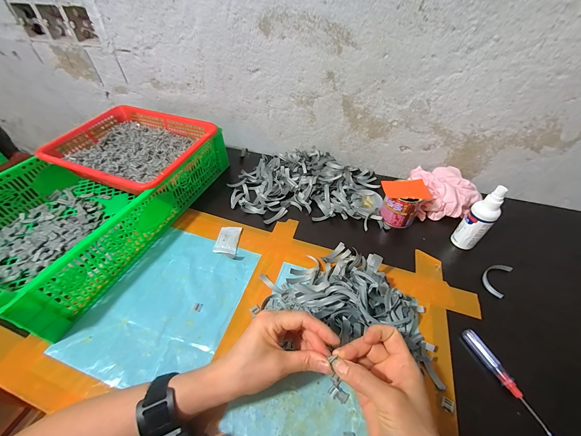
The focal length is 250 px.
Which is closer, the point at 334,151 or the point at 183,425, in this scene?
the point at 183,425

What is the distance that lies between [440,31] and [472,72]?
0.089 meters

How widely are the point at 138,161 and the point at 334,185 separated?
1.460ft

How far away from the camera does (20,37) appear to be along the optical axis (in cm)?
68.4

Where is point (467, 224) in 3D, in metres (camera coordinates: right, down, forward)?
(0.304, 0.011, 0.432)

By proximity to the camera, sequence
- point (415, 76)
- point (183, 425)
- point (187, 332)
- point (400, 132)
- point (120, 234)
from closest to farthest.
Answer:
1. point (183, 425)
2. point (187, 332)
3. point (120, 234)
4. point (415, 76)
5. point (400, 132)

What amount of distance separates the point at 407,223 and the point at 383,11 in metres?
0.365

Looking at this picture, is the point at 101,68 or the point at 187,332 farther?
the point at 101,68

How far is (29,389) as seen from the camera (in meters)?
0.316

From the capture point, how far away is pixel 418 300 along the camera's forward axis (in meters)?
0.395

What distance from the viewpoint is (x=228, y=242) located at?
465 mm

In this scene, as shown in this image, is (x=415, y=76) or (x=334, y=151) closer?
(x=415, y=76)

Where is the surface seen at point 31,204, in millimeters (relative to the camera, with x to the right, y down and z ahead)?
(-519, -26, 504)

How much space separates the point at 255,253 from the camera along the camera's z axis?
0.455m

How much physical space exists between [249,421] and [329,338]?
0.478 ft

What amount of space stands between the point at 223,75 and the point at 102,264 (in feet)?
1.506

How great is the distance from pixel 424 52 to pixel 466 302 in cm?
41.9

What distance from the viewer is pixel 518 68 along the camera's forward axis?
1.342 ft

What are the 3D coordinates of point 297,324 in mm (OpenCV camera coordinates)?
(7, 113, 268)

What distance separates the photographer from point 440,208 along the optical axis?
49.6 centimetres

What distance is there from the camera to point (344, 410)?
11.79 inches

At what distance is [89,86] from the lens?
73.6cm

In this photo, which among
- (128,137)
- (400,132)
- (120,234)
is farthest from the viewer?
(128,137)
